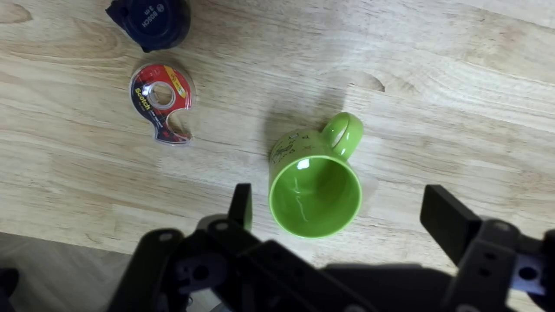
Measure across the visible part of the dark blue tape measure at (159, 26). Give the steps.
Real size ≈ 6.3 cm
Edge pixels: (119, 26), (189, 26)
Apparent size = 189 − 119 = 70 px
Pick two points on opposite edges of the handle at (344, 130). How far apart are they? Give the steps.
Real size ≈ 3.7 cm
Edge pixels: (332, 148), (355, 116)
Apparent size = √((355 − 332)² + (148 − 116)²) = 39 px
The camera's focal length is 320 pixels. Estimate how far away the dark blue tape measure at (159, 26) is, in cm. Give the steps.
Depth = focal length × real size ÷ apparent size = 320 × 6.3 ÷ 70 = 28.8 cm
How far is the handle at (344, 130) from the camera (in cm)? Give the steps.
Depth = focal length × real size ÷ apparent size = 320 × 3.7 ÷ 39 = 30.4 cm
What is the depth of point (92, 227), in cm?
40.3
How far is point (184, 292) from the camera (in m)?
0.112
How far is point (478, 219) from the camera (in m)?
0.125
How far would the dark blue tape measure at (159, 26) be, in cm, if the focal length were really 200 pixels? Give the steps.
Depth = focal length × real size ÷ apparent size = 200 × 6.3 ÷ 70 = 18.0 cm
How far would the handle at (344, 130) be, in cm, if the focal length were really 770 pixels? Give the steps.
Depth = focal length × real size ÷ apparent size = 770 × 3.7 ÷ 39 = 73.1 cm
